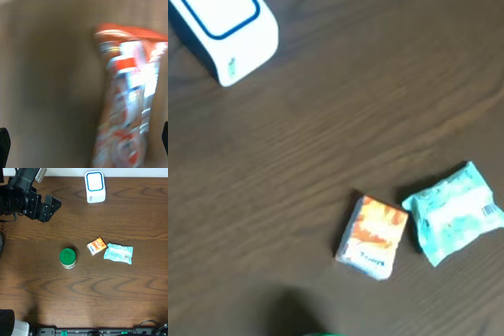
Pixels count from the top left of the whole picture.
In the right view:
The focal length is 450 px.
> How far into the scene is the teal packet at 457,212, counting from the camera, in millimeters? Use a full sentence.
The depth of the teal packet at 457,212 is 505 millimeters.
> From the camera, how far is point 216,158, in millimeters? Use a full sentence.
Seen from the camera, point 216,158 lies at a depth of 485 millimeters.
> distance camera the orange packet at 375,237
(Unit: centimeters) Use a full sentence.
In camera coordinates, the orange packet at 375,237 has a depth of 46.6 centimeters.
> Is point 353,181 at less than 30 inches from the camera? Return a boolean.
true
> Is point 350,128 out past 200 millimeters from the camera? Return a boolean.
true
